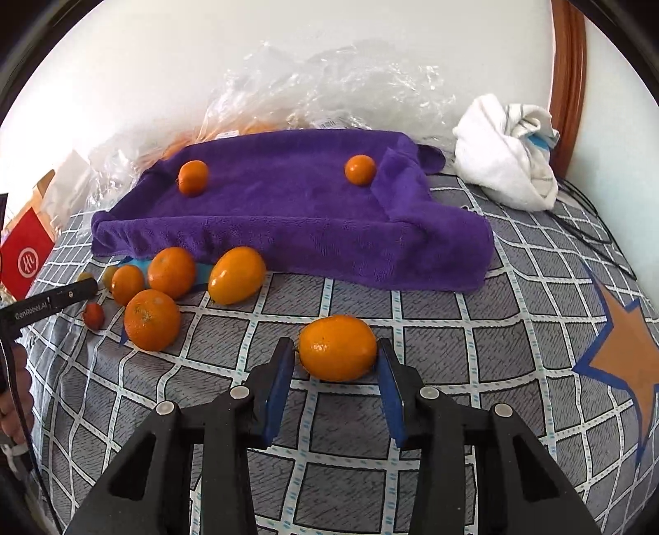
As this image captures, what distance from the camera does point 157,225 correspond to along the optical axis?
0.169 meters

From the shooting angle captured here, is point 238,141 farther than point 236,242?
Yes

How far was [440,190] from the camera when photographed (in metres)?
0.229

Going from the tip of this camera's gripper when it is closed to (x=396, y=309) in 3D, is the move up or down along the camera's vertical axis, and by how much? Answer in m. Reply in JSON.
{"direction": "up", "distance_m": 0.019}

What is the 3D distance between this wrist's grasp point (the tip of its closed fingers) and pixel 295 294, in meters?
0.048

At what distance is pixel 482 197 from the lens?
228mm

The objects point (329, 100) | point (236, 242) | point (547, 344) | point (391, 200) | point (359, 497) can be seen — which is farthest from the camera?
point (329, 100)

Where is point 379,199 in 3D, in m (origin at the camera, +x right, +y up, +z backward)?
(0.039, 0.071, -0.213)

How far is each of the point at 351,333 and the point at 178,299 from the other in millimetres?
134

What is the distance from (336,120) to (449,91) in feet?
0.619

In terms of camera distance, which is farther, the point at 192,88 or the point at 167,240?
the point at 192,88

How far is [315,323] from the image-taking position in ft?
0.380

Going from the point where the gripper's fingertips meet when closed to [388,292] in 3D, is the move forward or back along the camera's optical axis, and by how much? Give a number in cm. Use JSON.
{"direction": "forward", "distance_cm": 2.8}

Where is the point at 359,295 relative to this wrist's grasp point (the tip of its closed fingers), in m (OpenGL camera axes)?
(0.014, 0.028, -0.027)

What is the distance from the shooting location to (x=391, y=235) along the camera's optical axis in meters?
0.140

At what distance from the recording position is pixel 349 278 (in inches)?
6.33

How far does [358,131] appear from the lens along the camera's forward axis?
0.901 feet

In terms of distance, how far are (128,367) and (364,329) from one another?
0.506 ft

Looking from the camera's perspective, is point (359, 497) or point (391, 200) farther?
point (391, 200)

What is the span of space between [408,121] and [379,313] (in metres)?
0.336

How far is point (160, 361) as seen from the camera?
12.7 centimetres

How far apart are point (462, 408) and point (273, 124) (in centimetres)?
42.9

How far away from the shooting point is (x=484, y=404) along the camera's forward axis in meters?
0.103

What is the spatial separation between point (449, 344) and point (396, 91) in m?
0.364

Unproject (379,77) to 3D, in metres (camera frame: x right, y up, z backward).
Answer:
(0.067, 0.300, -0.281)

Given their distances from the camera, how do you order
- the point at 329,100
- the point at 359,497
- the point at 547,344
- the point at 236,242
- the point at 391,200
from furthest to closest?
the point at 329,100 > the point at 391,200 > the point at 236,242 > the point at 547,344 > the point at 359,497

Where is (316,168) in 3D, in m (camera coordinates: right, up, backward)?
(-0.020, 0.128, -0.269)
